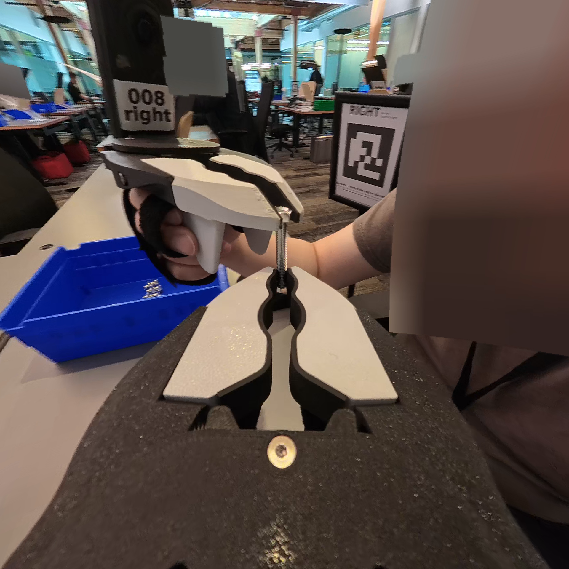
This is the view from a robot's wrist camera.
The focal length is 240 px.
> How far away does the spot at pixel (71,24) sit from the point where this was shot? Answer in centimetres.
471.1 centimetres.
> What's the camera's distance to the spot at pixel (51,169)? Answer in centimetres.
350.8 centimetres.
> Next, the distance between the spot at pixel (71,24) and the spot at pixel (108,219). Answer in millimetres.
7194 millimetres.
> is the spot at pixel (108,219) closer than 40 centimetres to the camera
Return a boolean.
False
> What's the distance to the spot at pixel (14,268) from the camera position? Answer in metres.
0.581 metres.
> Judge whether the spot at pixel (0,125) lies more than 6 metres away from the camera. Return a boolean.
False
